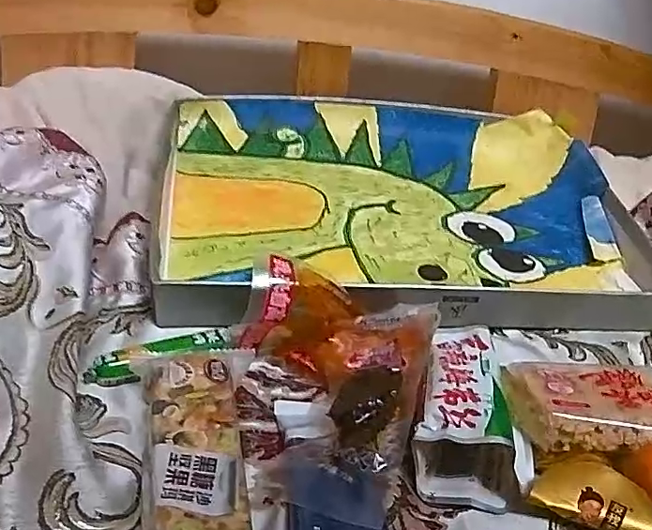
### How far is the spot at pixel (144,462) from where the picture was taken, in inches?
11.1 inches

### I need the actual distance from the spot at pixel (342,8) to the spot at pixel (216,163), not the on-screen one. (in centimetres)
18.0 centimetres

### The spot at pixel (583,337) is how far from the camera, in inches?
17.0 inches

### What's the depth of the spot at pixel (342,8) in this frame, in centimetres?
58.2 centimetres

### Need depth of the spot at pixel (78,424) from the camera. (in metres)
0.282 metres

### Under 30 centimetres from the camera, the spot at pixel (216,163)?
no

